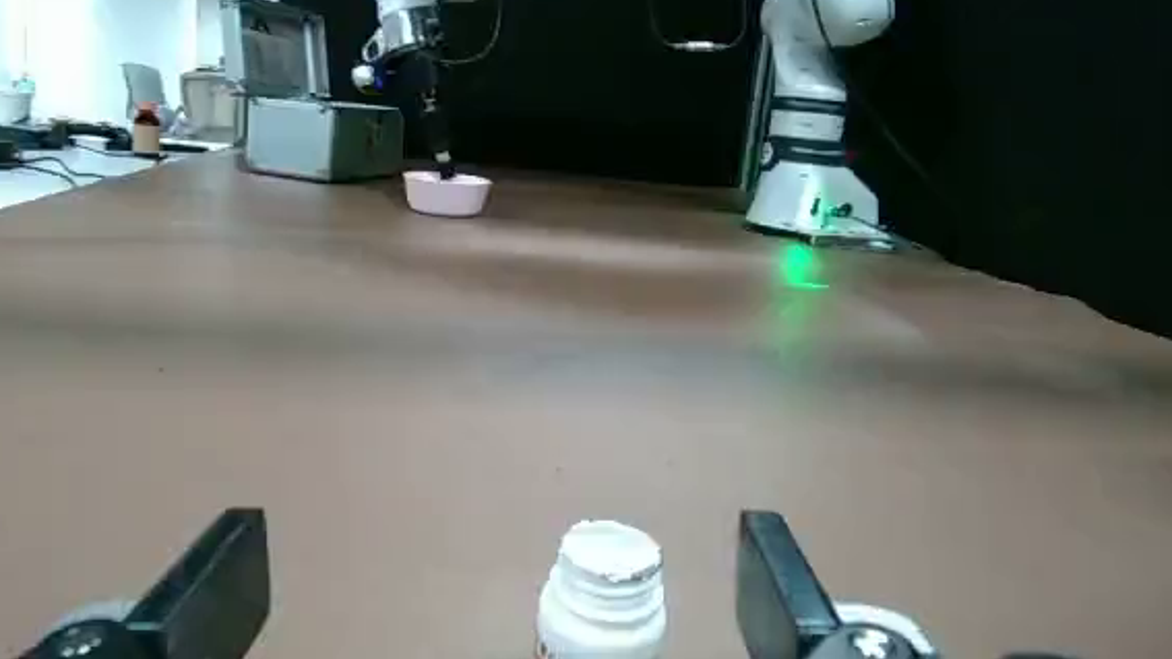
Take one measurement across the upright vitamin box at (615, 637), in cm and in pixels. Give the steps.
Actual size ≈ 3.2 cm
Edge pixels: (536, 629), (661, 643)
Size in the image = √((661 - 536)² + (643 - 629)²) = 126 px
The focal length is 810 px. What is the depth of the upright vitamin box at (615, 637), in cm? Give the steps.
Distance = focal length · actual size / size in the image = 810 · 3.2 / 126 = 20.6 cm
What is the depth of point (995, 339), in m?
0.705
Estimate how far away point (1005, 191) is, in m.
1.049
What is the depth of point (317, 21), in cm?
150.2
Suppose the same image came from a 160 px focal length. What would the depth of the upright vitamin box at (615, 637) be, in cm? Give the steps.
Distance = focal length · actual size / size in the image = 160 · 3.2 / 126 = 4.1 cm
